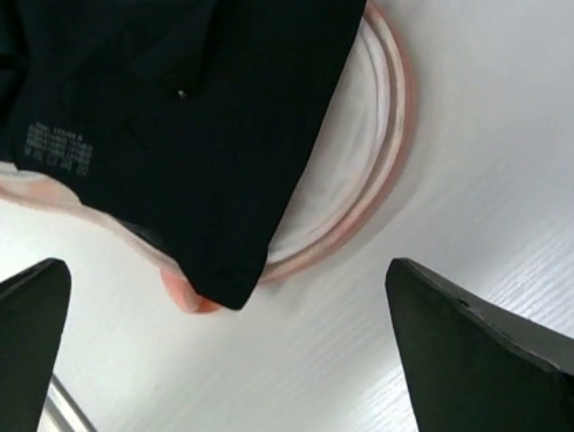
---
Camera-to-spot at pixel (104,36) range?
261 millimetres
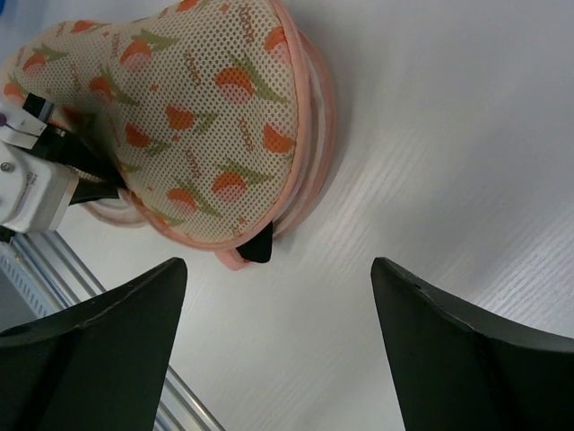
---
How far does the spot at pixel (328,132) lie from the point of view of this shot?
242 millimetres
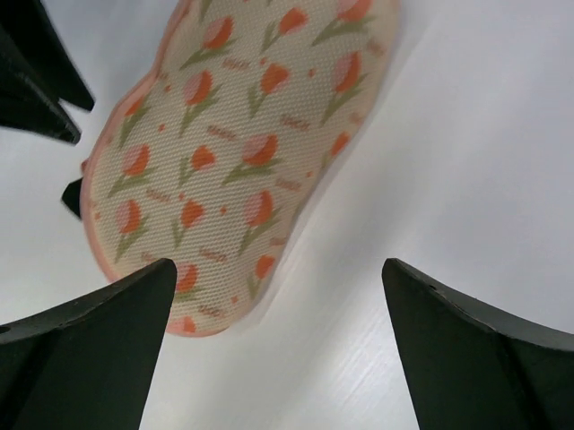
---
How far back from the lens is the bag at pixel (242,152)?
255 millimetres
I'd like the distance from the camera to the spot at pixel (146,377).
117 millimetres
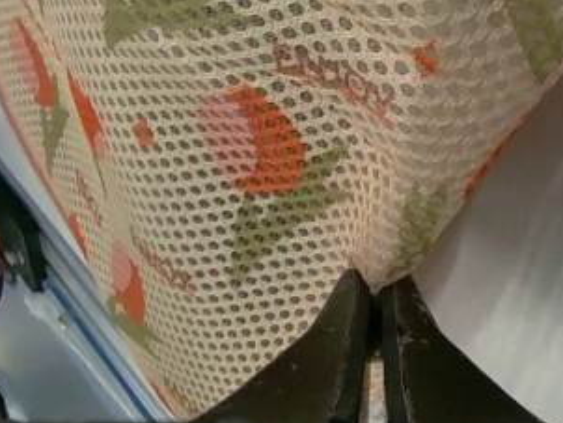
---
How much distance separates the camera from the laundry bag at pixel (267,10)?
122 millimetres
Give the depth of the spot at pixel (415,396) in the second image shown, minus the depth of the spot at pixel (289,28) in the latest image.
-21 millimetres
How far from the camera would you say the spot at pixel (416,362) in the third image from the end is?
100 millimetres
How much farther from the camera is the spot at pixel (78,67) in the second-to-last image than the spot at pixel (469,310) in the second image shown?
256 millimetres
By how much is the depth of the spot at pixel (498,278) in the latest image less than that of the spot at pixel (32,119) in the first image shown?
112 millimetres
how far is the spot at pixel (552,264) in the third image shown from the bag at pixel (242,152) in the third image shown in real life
247 millimetres
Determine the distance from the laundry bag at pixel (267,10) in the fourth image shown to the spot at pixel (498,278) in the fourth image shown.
79 millimetres
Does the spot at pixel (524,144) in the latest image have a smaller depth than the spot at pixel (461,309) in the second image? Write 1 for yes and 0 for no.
0
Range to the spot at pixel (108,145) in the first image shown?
265 millimetres
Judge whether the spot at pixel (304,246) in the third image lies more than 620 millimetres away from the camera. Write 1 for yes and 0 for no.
0
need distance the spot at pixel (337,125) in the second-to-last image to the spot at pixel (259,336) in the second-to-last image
191 millimetres
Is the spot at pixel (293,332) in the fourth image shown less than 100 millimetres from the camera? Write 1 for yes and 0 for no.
0
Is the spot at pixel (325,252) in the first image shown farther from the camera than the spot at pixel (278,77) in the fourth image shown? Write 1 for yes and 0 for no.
1
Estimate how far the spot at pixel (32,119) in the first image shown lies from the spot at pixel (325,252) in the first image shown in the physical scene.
170 millimetres
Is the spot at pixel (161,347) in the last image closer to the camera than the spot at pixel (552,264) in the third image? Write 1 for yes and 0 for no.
1
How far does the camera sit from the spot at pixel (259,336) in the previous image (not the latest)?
306 millimetres
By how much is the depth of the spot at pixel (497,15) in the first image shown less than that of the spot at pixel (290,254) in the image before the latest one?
49 millimetres
